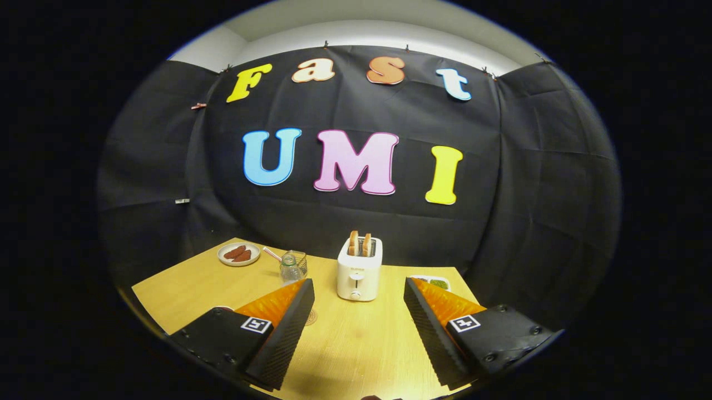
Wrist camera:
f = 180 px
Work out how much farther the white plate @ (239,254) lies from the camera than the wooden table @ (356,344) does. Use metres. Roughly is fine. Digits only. 0.32
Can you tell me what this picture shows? A fisheye view from a gripper shows a light wooden table with a white toaster holding bread, plates of food and a glass container, in front of a black curtain with colourful letters.
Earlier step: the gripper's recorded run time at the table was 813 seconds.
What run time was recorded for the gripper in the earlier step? 813 seconds
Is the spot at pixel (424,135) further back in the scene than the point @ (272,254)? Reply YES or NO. YES.
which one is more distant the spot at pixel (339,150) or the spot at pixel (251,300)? spot at pixel (339,150)
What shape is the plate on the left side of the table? The plate on the left is round.
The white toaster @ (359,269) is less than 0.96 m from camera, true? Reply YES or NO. YES.
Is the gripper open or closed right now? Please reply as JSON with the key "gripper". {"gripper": "open"}
